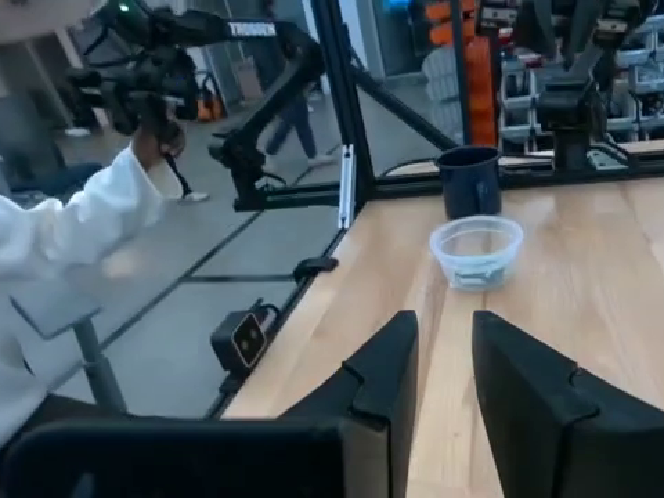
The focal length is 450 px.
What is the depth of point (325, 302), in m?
0.55
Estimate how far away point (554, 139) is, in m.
0.73
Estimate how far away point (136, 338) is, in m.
2.12
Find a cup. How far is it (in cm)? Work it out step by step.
Pixel: (462, 184)
Endpoints: (442, 184), (497, 178)
Span in pixels = √((497 - 442)² + (184 - 178)²) = 55 px
Real span ≈ 7.9 cm
Distance from the camera = focal length · real span / span in pixels = 450 · 7.9 / 55 = 64.6 cm
